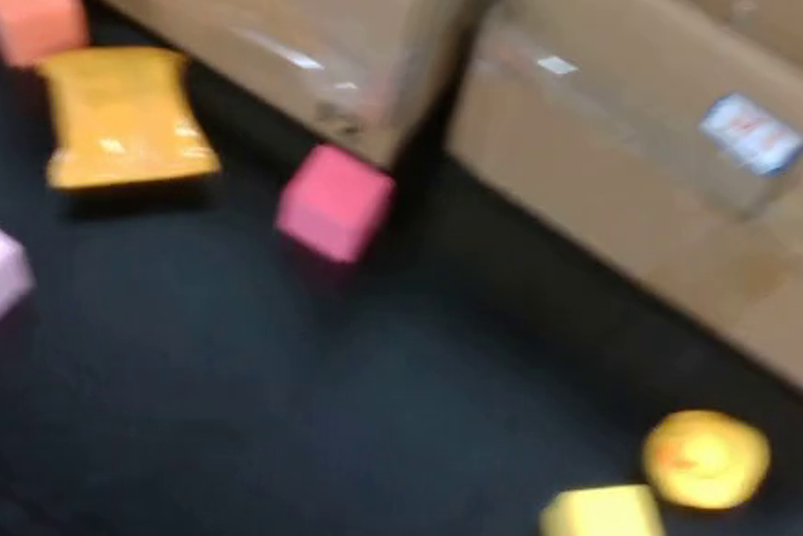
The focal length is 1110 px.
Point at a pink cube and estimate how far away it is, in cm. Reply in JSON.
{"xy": [336, 198], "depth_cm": 54.5}
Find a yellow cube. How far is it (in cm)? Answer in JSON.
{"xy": [601, 533], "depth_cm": 47.7}
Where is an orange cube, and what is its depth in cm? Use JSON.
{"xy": [34, 8], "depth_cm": 56.3}
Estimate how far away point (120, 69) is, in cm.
57.2
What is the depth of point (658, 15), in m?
0.464
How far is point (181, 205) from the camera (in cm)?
55.5
